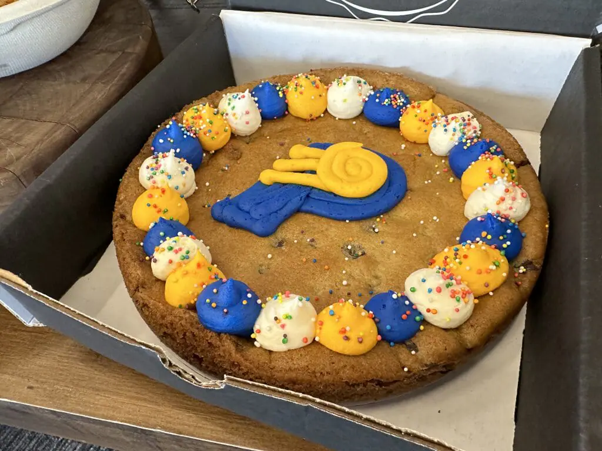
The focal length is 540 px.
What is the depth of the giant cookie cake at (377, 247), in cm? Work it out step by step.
Edge pixels: (112, 233), (547, 233)
Actual span: about 28.9 cm
Apparent span = 547 - 112 = 435 px
Depth = focal length * actual span / apparent span = 540 * 28.9 / 435 = 35.9 cm
